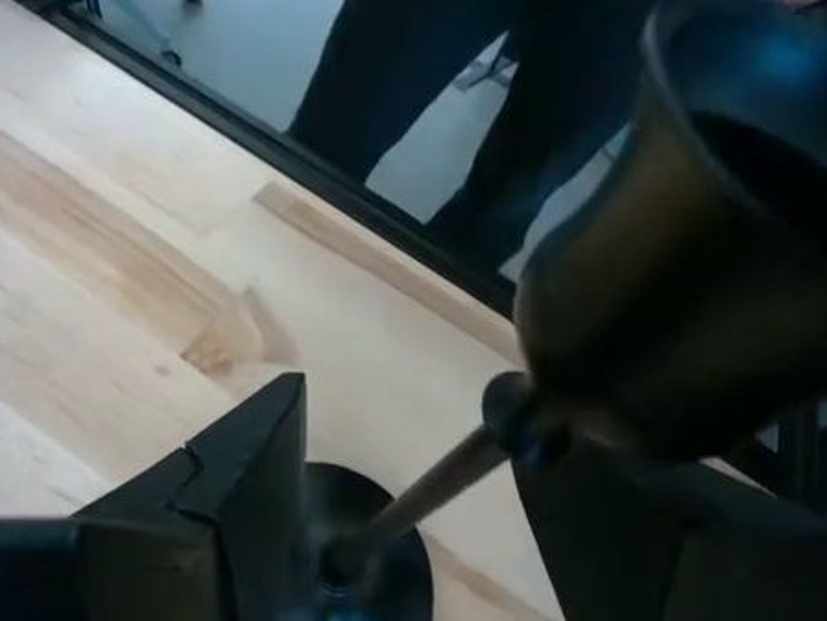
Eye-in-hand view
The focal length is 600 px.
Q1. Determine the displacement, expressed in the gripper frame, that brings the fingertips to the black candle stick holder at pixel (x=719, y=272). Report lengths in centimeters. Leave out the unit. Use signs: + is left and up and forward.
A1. -2.6, 3.8, -4.1

